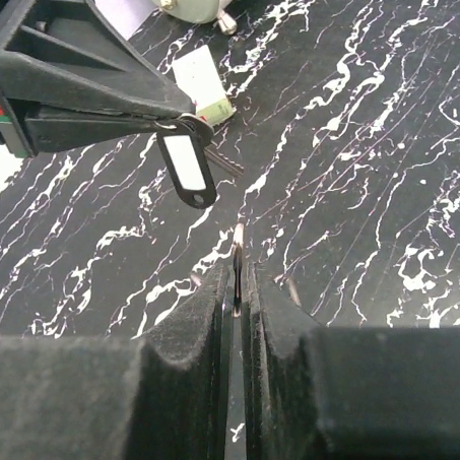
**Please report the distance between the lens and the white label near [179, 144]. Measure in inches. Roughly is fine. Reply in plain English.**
The white label near [179, 144] appears at a camera distance of 7 inches.

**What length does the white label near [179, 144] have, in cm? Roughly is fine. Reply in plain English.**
The object referred to as the white label near [179, 144] is roughly 3 centimeters long.

